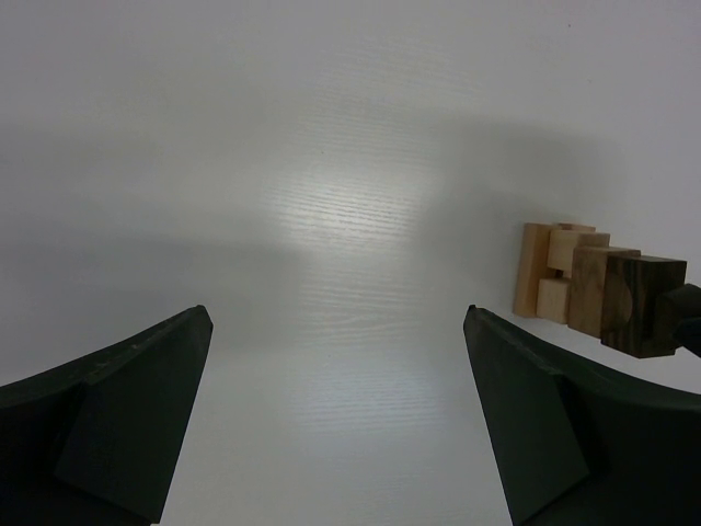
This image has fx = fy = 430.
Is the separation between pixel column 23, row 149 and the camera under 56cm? yes
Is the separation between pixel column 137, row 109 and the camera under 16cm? no
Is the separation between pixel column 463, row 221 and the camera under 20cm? no
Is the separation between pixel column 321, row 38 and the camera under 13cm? no
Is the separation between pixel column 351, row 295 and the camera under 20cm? no
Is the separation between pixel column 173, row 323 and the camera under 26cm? yes
